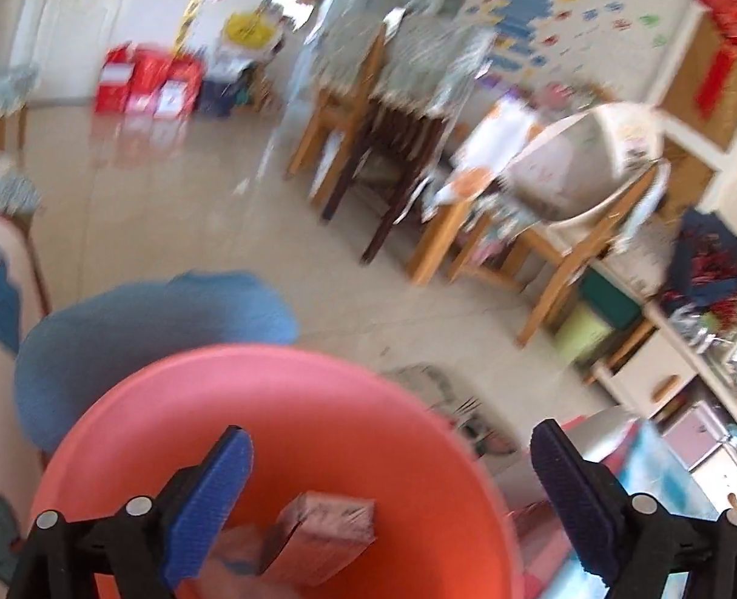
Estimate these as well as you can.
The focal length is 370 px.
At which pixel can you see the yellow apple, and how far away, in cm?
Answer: Yellow apple not found.
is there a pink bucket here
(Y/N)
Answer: Y.
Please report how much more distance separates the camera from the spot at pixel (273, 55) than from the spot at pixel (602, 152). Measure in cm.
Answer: 148.9 centimeters.
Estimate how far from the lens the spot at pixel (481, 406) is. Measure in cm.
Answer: 60.1 centimeters.
